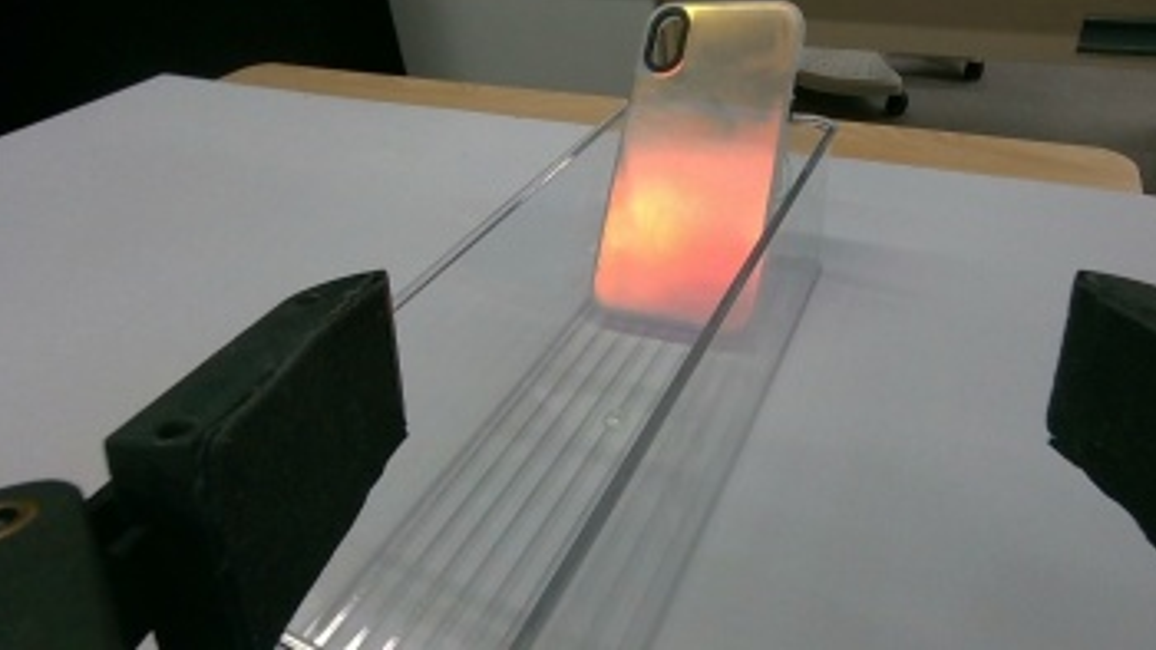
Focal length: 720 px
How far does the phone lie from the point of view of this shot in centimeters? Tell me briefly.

Measured from the camera, the phone is 30.6 cm away.

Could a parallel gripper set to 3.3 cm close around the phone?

no

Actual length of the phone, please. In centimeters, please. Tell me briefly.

The object referred to as the phone is roughly 14.3 cm long.

